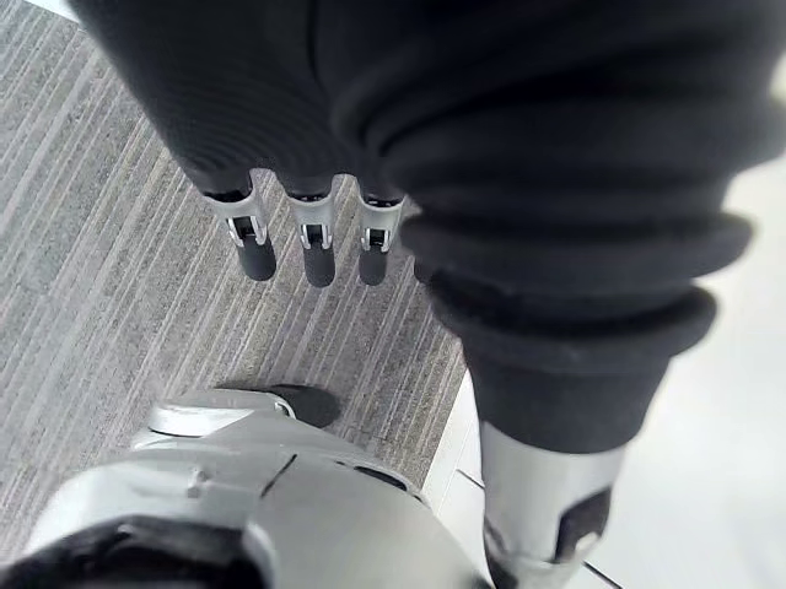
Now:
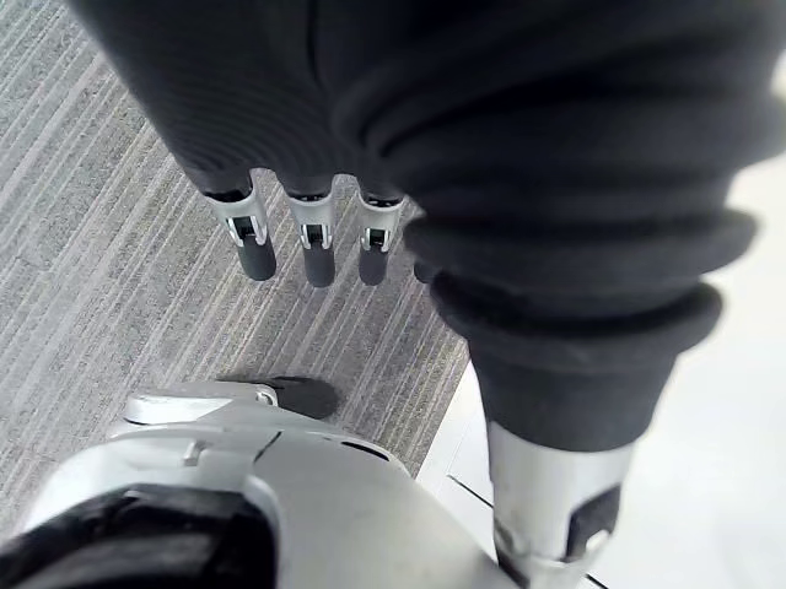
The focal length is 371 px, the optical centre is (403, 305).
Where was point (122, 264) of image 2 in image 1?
[116, 281]
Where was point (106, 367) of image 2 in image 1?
[109, 383]
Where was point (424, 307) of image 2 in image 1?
[421, 298]
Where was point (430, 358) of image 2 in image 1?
[432, 350]
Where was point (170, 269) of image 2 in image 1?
[162, 282]
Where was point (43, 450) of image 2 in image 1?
[55, 469]
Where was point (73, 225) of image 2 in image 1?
[67, 247]
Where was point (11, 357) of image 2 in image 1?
[19, 380]
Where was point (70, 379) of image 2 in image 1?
[76, 398]
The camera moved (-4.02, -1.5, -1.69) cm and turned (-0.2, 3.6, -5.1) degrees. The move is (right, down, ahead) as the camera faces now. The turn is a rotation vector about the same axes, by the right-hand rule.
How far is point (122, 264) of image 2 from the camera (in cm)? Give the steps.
Match in image 1: (116, 281)
Lens distortion: small
With the camera's turn undone = (116, 281) rotated by (0.2, -3.6, 5.1) degrees = (80, 251)
Shift in x = 80 - 122 = -42 px
Pixels from centre = 80 - 403 = -323 px
Depth = (focal length * move right - pixels from centre * move ahead) / shift = (371 * (-4.02) - (-323) * (-1.69)) / (-42) = (-1491.42 - 545.87) / (-42) = -2037.29 / (-42) = 48.5 cm
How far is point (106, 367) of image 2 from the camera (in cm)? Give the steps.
Match in image 1: (109, 383)
Lens distortion: small
With the camera's turn undone = (109, 383) rotated by (0.2, -3.6, 5.1) degrees = (63, 357)
Shift in x = 63 - 106 = -43 px
Pixels from centre = 63 - 403 = -340 px
Depth = (focal length * move right - pixels from centre * move ahead) / shift = (371 * (-4.02) - (-340) * (-1.69)) / (-43) = (-1491.42 - 574.6) / (-43) = -2066.02 / (-43) = 48.0 cm
